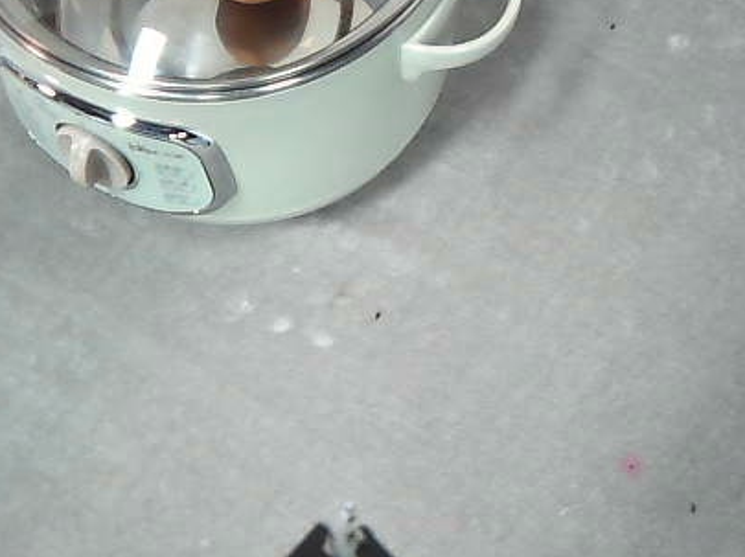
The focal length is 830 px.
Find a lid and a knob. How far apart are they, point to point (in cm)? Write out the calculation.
Lid: at (126, 15), depth ~ 47.4 cm
Knob: at (94, 162), depth ~ 39.2 cm
Difference in the image plane ~ 10.5 cm
Depth difference = 47.4 - 39.2 = 8.2 cm
Total distance = sqrt(difference in the image plane**2 + depth difference**2) = sqrt(10.5**2 + 8.2**2) = 13.3 cm
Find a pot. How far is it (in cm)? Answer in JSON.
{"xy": [183, 100], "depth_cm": 34.9}
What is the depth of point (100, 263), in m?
0.469
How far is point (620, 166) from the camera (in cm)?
48.4
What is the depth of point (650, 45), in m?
0.504
